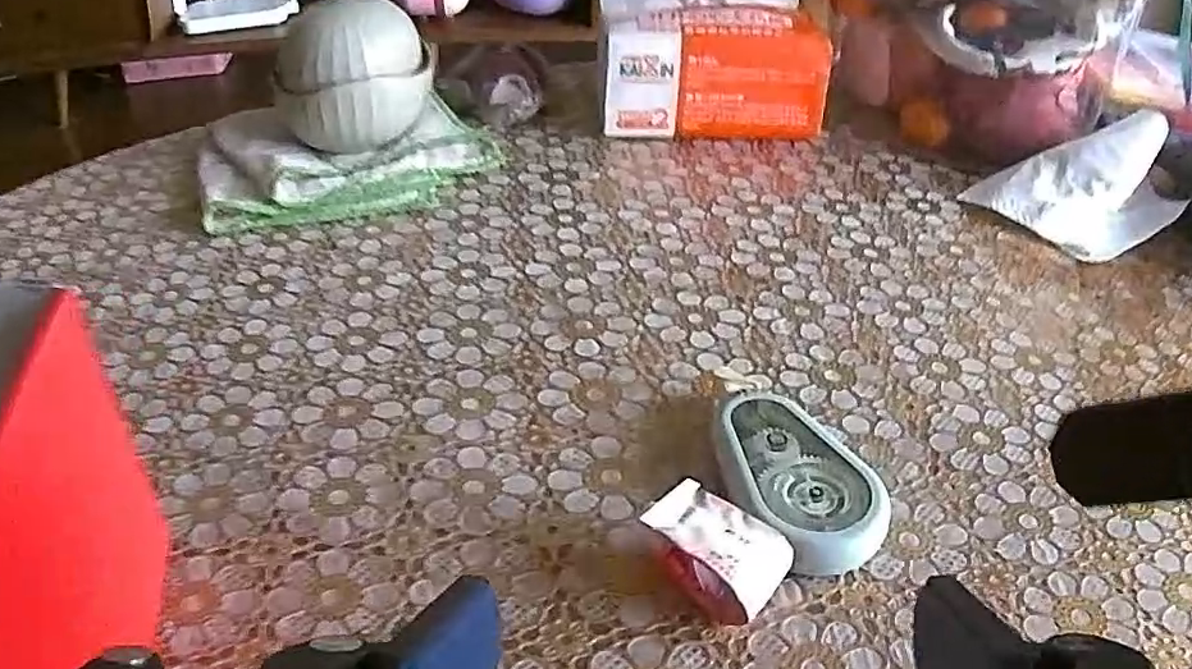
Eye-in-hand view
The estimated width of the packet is 3.1 cm.
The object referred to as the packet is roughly 4.6 cm long.
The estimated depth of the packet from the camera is 28.3 cm.
